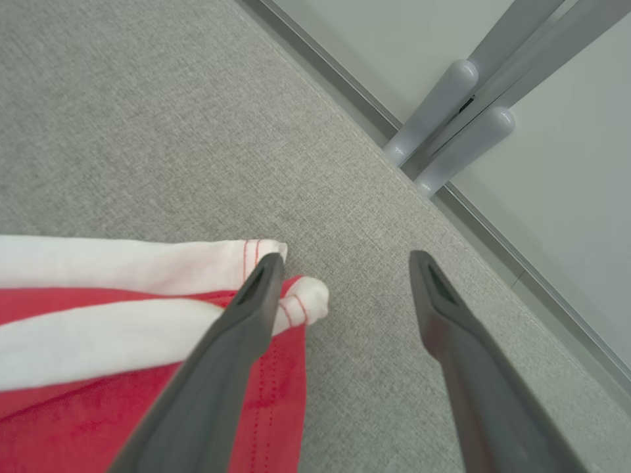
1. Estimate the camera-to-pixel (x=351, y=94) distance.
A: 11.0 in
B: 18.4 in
B
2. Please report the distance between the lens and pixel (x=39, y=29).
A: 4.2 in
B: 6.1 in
B
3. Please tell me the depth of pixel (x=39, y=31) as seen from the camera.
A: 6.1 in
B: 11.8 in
A
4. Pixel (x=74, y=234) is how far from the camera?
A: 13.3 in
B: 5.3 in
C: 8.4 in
B
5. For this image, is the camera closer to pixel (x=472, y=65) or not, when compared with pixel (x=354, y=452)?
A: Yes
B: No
B
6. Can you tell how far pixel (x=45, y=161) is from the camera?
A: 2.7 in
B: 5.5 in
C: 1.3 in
B
